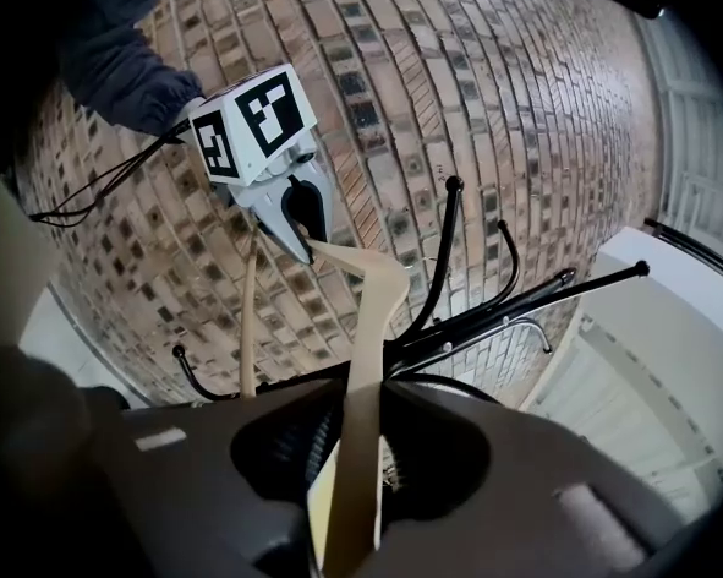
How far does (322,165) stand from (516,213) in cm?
49.3

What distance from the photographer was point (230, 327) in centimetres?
43.0

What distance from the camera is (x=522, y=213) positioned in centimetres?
39.1

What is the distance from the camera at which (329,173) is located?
30.5cm

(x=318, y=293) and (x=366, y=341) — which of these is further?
(x=318, y=293)

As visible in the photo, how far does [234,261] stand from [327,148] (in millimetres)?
295

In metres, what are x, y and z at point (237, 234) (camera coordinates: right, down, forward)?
(-0.250, -0.111, 0.328)

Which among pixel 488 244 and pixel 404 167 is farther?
pixel 488 244

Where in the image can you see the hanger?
[371, 349]

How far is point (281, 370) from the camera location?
0.534m

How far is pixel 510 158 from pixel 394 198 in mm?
322

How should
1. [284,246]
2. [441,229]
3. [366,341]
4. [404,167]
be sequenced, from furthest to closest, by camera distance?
[441,229], [404,167], [284,246], [366,341]

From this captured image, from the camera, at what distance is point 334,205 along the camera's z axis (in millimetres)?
335

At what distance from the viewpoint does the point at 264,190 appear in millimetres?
154

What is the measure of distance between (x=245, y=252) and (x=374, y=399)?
1.255ft

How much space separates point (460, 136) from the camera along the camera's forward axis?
291 mm

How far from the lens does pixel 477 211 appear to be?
37.6 cm

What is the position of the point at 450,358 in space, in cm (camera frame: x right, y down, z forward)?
(33.8, 26.2, 63.8)
